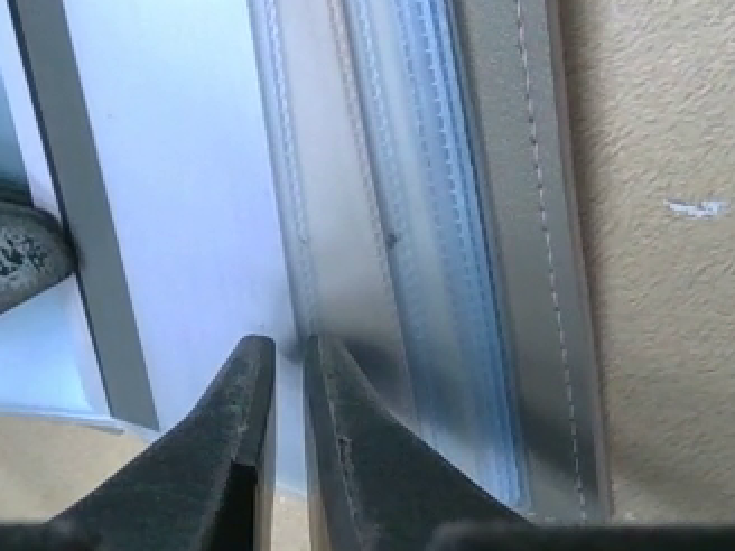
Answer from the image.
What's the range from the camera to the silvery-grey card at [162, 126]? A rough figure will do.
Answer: 15 centimeters
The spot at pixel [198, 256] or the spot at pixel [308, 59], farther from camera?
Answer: The spot at pixel [198, 256]
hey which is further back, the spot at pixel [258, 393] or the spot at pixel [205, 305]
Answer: The spot at pixel [205, 305]
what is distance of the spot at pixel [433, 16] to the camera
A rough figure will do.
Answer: 12 centimeters
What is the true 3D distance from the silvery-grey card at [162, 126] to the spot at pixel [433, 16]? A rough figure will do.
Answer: 5 centimeters
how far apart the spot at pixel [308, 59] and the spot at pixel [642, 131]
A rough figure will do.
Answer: 4 centimeters
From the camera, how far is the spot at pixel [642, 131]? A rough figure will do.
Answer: 12 centimeters
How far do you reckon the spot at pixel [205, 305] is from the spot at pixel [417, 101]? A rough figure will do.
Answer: 6 centimeters
